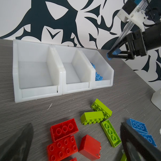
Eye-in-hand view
How far to go forward till I'm level with the blue brick near <116, 52> in centimeters?
Answer: About 23 centimeters.
would 29 centimeters of forward travel leave the gripper short of the bins near <38, 96>
Return a boolean.
Answer: False
Do you need to move left to be aligned with the red bricks near <62, 136>? Return a boolean.
Answer: True
how far left-right is the bins near <38, 96> relative to the hand
(Unit: centimeters)
Answer: 10 centimeters left.
